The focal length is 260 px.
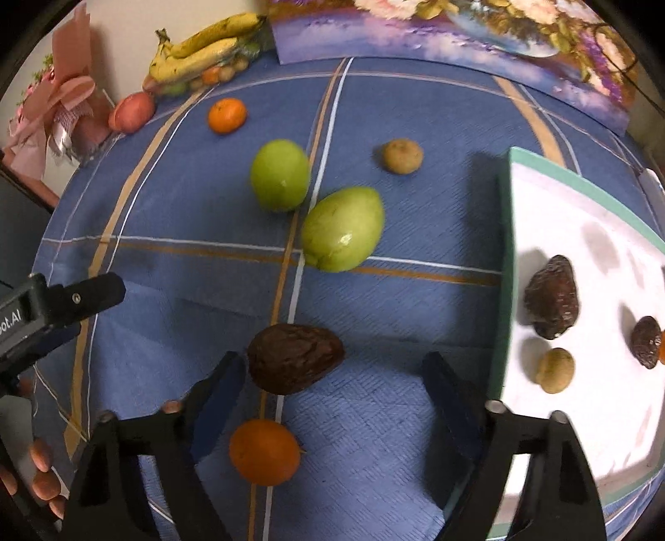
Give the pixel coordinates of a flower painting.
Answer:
[457,38]

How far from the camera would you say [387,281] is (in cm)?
13.7

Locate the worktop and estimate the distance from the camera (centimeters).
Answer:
(416, 104), 17.9 centimeters

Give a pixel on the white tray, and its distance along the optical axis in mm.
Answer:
(505,249), 120 mm

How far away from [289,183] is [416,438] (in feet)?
0.512

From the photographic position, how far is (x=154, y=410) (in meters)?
0.131

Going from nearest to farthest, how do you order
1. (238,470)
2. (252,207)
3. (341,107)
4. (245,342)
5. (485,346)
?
1. (238,470)
2. (485,346)
3. (245,342)
4. (252,207)
5. (341,107)

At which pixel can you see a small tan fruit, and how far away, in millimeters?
(402, 155), 142 millimeters

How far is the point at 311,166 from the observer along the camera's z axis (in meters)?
0.171

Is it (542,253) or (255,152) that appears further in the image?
(255,152)

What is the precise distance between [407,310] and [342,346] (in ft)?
0.132

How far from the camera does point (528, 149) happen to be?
0.146 m

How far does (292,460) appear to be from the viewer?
0.319 feet

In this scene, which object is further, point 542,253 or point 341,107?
point 341,107

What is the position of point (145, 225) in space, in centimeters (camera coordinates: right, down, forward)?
(-17.1, -5.5, 18.4)

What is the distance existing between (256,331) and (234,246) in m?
0.060

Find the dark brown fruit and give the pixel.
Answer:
[296, 358]

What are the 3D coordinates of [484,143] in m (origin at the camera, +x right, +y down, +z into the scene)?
(0.125, -0.116, 0.156)

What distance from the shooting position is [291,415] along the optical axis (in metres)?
0.122

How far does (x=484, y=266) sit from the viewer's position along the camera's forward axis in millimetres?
131

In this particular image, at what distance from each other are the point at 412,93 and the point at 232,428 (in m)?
0.308

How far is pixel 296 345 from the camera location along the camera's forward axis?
0.358 ft
